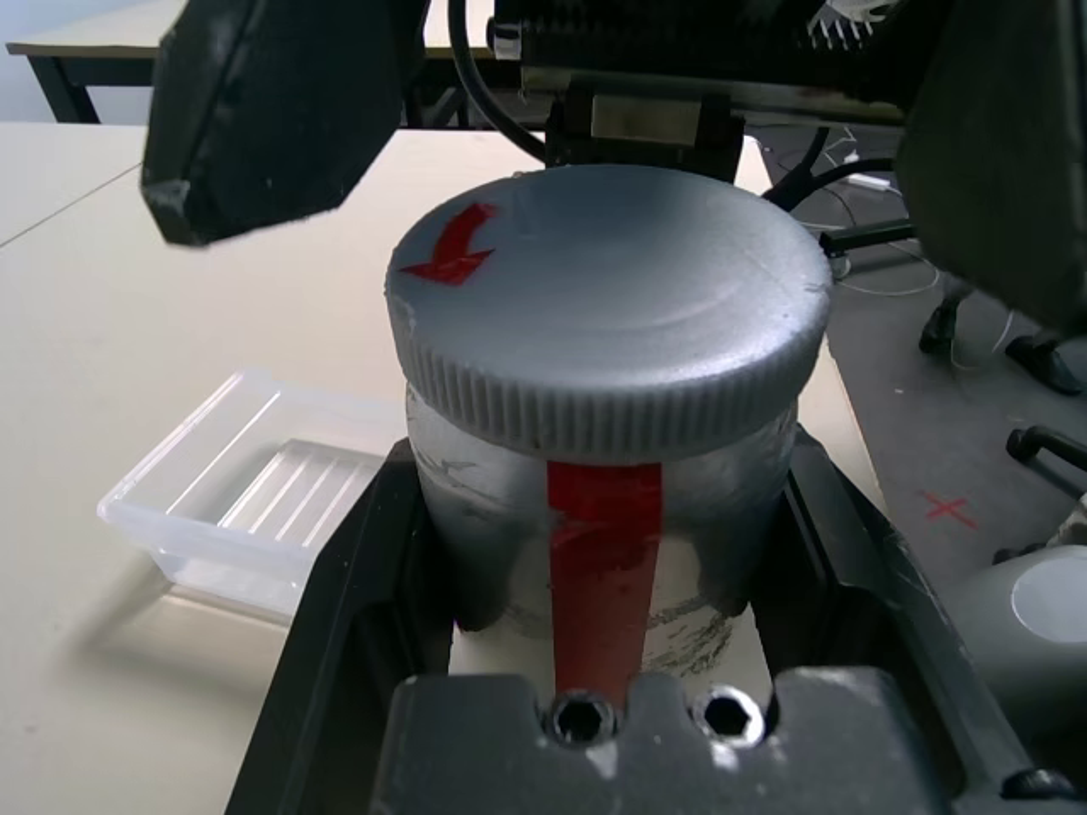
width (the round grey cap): 5 cm.
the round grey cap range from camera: 7 cm.
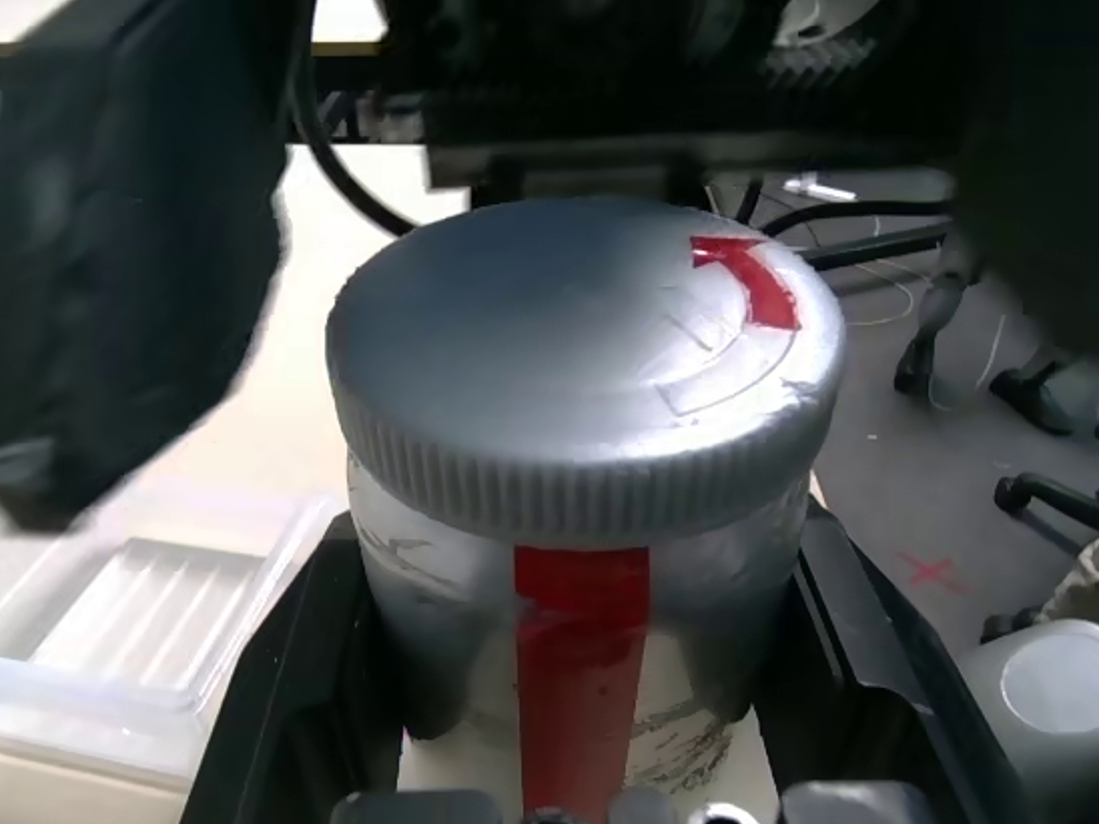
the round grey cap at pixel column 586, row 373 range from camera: 8 cm.
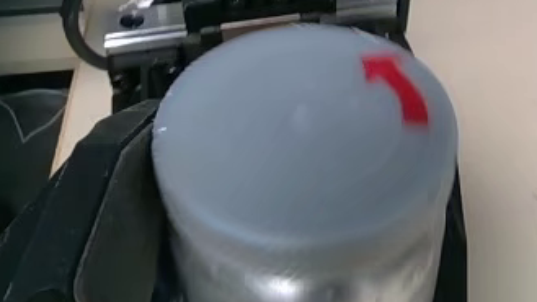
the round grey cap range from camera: 11 cm.
